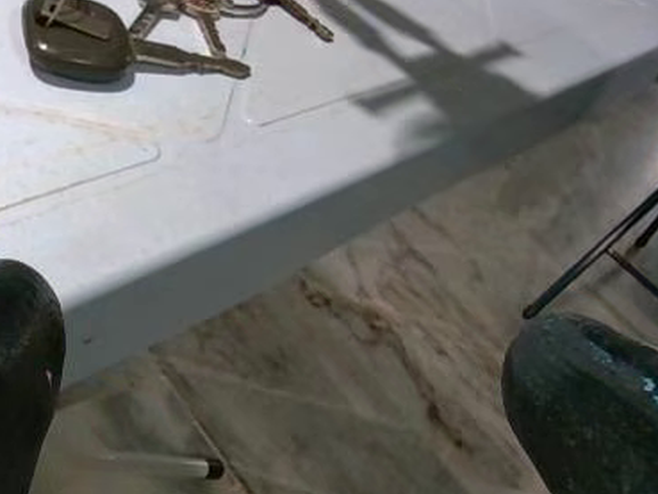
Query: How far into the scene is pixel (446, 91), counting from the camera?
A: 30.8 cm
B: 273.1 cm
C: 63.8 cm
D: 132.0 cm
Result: A
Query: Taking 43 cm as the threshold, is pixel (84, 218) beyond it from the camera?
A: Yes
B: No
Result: B
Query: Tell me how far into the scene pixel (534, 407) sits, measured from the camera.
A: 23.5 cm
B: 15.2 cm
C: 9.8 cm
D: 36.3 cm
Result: C
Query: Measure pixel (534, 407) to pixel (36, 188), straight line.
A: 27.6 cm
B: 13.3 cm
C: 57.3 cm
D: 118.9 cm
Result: B
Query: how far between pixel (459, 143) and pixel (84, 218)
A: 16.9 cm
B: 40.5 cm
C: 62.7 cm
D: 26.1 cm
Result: A
